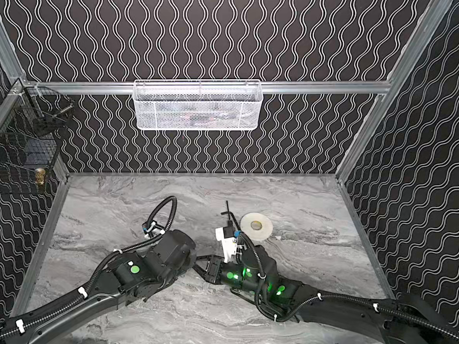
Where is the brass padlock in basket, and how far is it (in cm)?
(40, 172), 82.4 cm
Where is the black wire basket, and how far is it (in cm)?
(20, 153), 95.1 cm
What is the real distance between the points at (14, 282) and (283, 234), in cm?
91.2
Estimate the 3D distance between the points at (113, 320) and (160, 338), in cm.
14.9
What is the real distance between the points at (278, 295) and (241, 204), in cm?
54.3
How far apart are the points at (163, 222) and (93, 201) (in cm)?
29.4
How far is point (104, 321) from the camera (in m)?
0.85
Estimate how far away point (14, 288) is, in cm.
93.1
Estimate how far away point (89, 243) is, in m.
1.02
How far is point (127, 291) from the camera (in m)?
0.49
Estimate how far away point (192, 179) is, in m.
1.21
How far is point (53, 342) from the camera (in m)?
0.45
